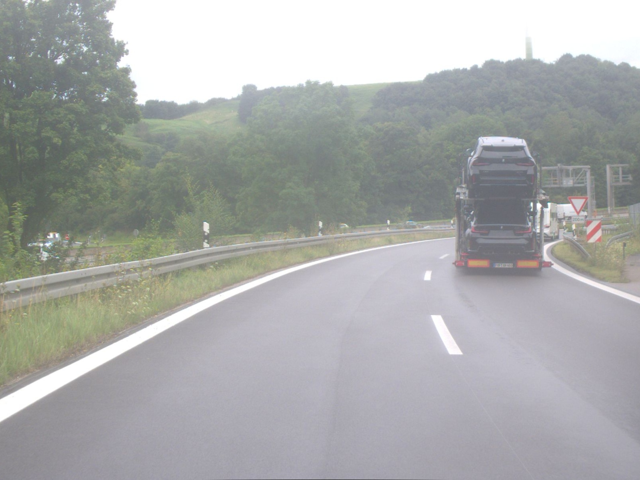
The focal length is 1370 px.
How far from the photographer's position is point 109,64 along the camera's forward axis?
123 feet

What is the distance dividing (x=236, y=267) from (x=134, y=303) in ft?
45.2

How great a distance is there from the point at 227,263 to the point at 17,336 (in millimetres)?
20666

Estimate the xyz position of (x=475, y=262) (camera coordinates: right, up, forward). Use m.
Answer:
(4.00, -0.57, 35.37)

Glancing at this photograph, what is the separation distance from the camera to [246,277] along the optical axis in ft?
100

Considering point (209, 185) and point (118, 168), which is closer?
point (209, 185)

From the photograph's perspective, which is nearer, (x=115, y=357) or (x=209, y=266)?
(x=115, y=357)

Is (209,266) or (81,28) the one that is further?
(81,28)

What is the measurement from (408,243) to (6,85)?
38.3 metres

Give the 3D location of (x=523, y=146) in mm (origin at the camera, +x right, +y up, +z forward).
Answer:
(5227, 2392, 35154)

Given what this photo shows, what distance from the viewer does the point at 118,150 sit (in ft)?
121

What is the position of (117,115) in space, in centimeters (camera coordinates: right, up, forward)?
(-541, 332, 3656)

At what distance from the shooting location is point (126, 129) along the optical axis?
37.8 metres

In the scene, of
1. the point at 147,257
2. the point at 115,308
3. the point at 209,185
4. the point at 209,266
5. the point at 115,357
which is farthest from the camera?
the point at 209,185

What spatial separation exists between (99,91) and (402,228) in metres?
42.4

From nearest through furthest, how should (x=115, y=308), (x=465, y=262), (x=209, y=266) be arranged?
(x=115, y=308) < (x=209, y=266) < (x=465, y=262)

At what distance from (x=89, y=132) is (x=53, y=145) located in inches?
118

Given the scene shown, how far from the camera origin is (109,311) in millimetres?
17314

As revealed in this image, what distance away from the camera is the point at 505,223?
116 ft

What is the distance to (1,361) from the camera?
12.0 m

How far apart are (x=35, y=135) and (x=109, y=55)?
3.04 metres

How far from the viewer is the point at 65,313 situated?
15387mm

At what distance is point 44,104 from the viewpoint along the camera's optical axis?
3578 centimetres
